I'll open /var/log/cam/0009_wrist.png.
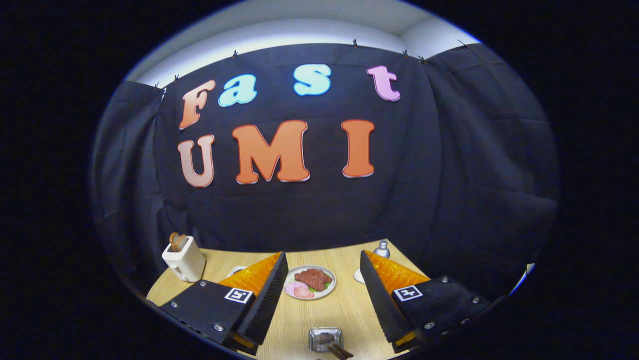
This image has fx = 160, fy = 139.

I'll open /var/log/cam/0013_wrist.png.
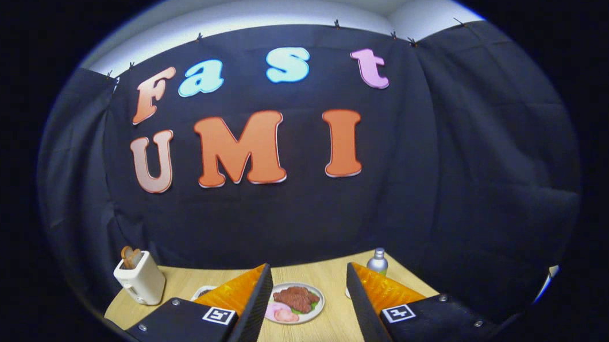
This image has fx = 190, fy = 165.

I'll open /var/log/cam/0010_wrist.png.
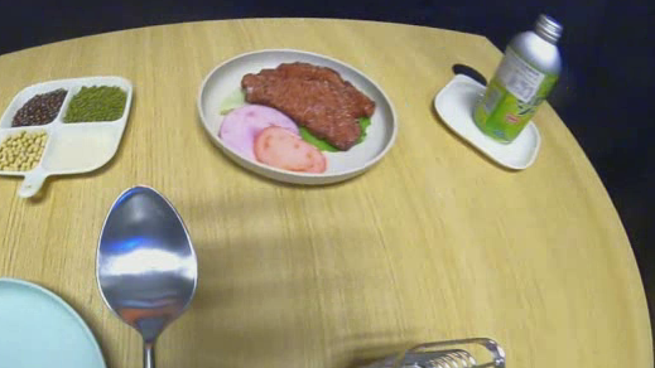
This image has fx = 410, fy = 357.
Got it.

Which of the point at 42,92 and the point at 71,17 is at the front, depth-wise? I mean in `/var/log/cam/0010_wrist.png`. the point at 42,92
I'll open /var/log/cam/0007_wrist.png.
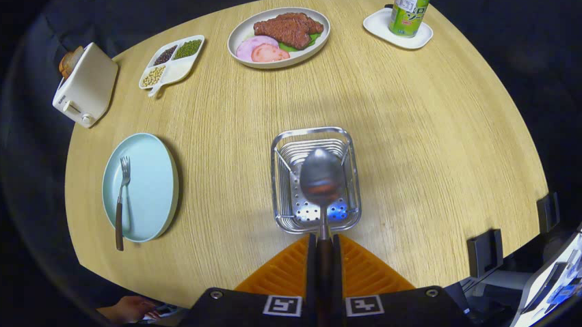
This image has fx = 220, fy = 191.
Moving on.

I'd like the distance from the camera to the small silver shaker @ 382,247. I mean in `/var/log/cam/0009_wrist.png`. approximately 18.7 inches
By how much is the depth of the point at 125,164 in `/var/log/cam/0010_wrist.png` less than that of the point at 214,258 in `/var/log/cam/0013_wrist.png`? 15.3 inches
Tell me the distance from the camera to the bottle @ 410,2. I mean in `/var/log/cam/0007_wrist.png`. approximately 9.8 inches
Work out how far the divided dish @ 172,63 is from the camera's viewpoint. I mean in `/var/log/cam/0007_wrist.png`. approximately 16.7 inches
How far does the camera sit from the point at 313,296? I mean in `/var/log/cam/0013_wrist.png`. approximately 17.4 inches
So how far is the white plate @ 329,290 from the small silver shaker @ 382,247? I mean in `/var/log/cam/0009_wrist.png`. approximately 9.7 inches
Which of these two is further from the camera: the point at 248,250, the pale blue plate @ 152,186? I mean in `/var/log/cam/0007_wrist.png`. the pale blue plate @ 152,186
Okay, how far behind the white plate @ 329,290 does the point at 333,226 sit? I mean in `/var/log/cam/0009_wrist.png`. approximately 16.3 inches
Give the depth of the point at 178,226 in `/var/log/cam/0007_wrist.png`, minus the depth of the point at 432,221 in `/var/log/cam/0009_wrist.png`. -18.5 inches
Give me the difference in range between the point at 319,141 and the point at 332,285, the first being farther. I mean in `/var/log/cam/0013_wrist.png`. approximately 9.5 inches
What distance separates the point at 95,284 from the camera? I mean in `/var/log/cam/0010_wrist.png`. approximately 11.6 inches
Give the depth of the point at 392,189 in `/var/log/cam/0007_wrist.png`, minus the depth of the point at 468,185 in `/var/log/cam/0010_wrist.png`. -6.7 inches
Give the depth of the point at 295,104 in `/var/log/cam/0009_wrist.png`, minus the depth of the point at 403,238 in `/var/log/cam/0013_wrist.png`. -4.5 inches
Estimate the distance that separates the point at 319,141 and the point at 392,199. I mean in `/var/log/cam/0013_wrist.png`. approximately 18.4 inches
